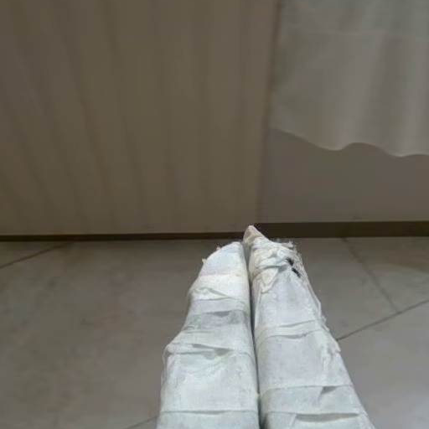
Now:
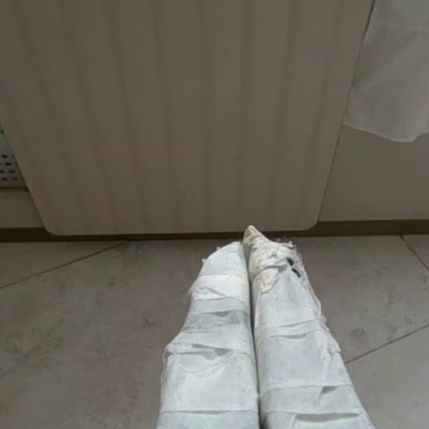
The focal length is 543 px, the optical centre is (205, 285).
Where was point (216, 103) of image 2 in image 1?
[136, 105]
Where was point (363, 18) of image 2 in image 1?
[270, 22]
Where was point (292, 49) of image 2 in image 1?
[204, 52]
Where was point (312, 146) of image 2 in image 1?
[238, 148]
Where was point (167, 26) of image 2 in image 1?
[75, 28]
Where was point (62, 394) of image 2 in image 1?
out of view
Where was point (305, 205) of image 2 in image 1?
[241, 207]
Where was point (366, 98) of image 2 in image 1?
[287, 101]
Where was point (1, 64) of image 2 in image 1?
out of view
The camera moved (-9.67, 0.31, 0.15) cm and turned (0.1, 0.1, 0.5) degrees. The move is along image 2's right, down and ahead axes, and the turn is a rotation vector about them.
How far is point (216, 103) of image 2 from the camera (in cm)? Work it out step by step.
Same point in image 1: (136, 105)
Lens distortion: small
Without the rotation = (136, 105) rotated by (-0.1, -0.1, -0.5) degrees = (134, 107)
Parallax in x = 134 - 216 = -82 px
Pixels from centre = 134 - 205 = -71 px
Depth = (focal length * move right - pixels from centre * move ahead) / parallax = (543 * (-9.67) - (-71) * 0.15) / (-82) = (-5250.81 - (-10.65)) / (-82) = -5240.16 / (-82) = 63.9 cm
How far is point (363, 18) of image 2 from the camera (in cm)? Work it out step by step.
Same point in image 1: (270, 22)
Lens distortion: small
Without the rotation = (270, 22) rotated by (-0.1, -0.1, -0.5) degrees = (267, 23)
Parallax in x = 267 - 363 = -96 px
Pixels from centre = 267 - 205 = 62 px
Depth = (focal length * move right - pixels from centre * move ahead) / parallax = (543 * (-9.67) - 62 * 0.15) / (-96) = (-5250.81 - 9.3) / (-96) = -5260.11 / (-96) = 54.8 cm
